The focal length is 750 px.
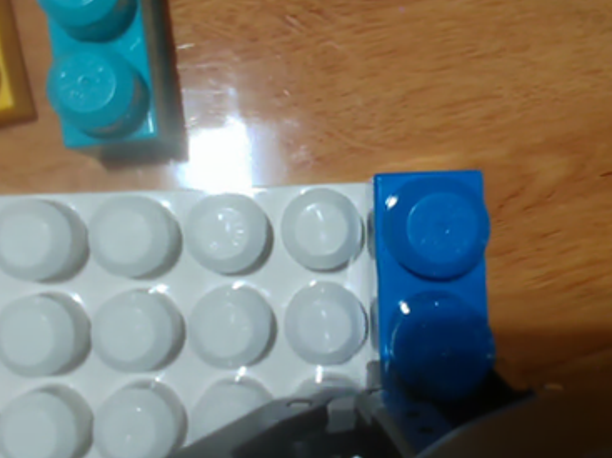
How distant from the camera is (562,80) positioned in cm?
28.1

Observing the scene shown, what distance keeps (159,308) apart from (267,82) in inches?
4.31

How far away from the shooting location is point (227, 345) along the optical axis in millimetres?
211

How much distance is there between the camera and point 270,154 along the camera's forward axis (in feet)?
0.930

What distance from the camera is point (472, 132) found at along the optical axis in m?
0.281

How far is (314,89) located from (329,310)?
0.108 meters

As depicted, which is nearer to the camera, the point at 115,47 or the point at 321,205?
the point at 321,205

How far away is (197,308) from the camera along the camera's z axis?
0.212 metres

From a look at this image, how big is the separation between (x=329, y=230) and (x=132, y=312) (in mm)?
60

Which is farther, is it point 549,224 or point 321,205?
point 549,224

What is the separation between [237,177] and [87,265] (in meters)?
0.080

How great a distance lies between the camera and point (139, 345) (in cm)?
21.2

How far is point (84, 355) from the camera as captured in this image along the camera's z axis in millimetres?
221

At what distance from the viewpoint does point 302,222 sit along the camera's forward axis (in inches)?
8.02

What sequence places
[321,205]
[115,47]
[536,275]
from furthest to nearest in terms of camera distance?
[536,275], [115,47], [321,205]

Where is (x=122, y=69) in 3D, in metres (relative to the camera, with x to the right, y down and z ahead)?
(-0.057, -0.050, 0.233)

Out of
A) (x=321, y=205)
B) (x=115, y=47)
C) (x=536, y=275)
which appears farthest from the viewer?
(x=536, y=275)

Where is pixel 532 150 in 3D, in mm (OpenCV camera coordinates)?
(85, -29, 281)

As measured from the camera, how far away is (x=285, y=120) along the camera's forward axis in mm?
284

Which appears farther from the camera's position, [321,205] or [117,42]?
[117,42]

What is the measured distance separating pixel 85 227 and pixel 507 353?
158mm

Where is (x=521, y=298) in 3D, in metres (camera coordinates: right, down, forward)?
(0.080, 0.026, 0.279)

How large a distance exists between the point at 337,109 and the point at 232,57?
44 mm
